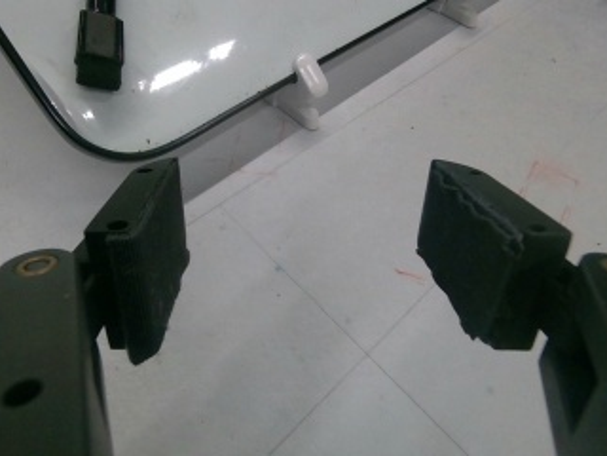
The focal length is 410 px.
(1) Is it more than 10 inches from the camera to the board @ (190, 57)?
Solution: No
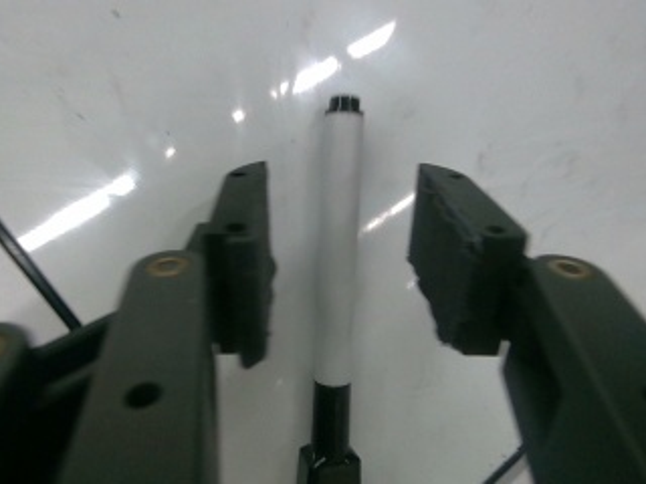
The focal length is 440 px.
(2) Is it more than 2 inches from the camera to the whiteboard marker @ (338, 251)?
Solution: Yes
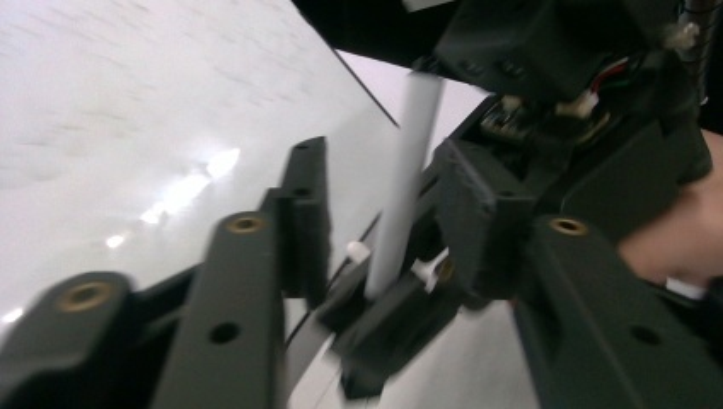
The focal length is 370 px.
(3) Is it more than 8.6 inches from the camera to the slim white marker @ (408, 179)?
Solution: No
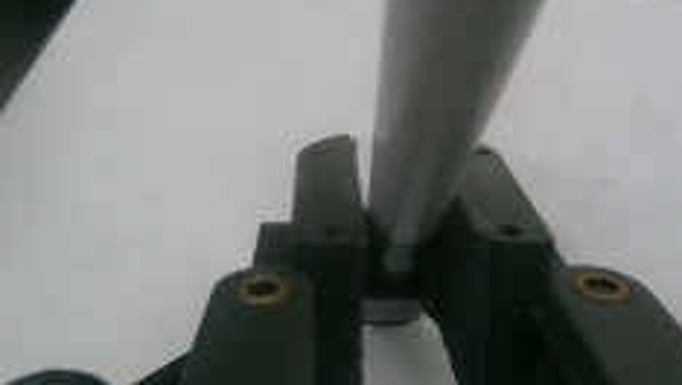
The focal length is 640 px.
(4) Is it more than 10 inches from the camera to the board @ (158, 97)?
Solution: No
